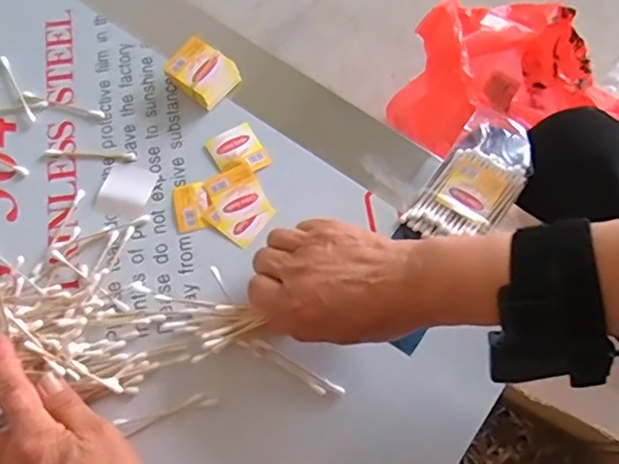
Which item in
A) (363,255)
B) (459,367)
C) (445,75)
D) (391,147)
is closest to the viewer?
(363,255)

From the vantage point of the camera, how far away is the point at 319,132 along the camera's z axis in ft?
1.554

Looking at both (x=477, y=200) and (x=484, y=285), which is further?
(x=477, y=200)

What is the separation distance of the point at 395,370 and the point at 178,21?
13.69 inches

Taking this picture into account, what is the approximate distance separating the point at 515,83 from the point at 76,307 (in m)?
0.769

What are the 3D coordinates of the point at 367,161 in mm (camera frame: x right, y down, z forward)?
(47, -56, 462)

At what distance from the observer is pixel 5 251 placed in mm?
438

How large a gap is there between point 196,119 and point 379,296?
22.4 centimetres

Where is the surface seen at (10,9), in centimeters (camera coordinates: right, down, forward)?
(-26.4, -19.6, 51.0)

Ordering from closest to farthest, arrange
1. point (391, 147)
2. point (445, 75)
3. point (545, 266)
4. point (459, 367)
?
point (545, 266)
point (459, 367)
point (391, 147)
point (445, 75)

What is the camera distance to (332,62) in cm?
106.2

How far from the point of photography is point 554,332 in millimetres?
316

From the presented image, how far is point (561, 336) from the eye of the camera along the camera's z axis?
31.6cm

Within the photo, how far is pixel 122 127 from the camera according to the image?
474mm

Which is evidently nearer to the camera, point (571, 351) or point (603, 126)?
point (571, 351)

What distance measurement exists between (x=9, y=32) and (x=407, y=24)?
69.0 cm

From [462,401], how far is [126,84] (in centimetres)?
36.8

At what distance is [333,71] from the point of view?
106.4 cm

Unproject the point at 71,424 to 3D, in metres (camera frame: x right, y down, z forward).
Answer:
(-0.146, 0.118, 0.355)

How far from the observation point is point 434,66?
73.8 cm

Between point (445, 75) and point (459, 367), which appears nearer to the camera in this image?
point (459, 367)

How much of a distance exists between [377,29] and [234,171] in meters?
0.668

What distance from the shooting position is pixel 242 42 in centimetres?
49.4
